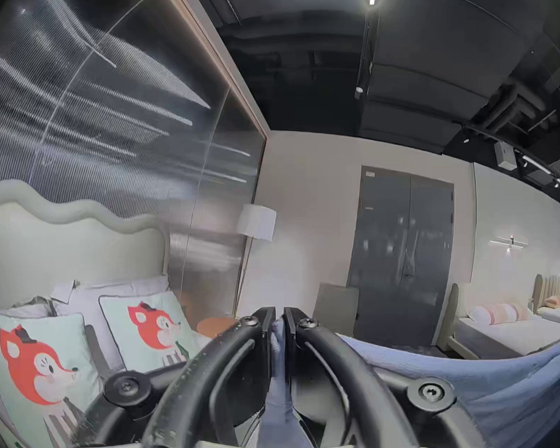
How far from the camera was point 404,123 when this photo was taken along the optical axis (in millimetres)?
1976

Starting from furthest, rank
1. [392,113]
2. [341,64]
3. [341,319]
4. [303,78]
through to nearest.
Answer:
[303,78]
[341,64]
[392,113]
[341,319]

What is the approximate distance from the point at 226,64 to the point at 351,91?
82.82 inches

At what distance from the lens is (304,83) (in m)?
2.794

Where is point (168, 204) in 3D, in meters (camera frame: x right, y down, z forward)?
(-0.749, -0.131, 1.231)

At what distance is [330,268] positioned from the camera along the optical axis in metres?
2.414

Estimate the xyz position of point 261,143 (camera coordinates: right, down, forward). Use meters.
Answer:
(-0.259, -1.139, 2.713)

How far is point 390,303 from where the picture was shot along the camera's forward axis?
7.242 feet

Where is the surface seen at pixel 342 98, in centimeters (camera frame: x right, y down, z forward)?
(95.6, -195.7, 266.0)

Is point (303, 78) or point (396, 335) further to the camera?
point (303, 78)

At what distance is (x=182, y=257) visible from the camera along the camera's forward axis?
142.6cm

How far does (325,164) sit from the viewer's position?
260.3 cm

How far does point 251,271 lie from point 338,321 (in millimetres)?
1346

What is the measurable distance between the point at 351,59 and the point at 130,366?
140.80 inches

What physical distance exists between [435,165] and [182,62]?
124.13 inches

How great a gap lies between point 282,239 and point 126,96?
2.210 m

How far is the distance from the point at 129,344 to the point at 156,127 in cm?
114.0

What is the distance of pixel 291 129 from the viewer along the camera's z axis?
2.802 m

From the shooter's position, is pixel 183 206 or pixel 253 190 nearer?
pixel 183 206

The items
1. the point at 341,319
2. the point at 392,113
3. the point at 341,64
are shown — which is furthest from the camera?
the point at 341,64

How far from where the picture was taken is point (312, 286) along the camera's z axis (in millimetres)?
2420

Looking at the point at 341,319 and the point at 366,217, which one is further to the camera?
the point at 366,217

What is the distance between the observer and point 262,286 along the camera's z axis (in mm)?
2509
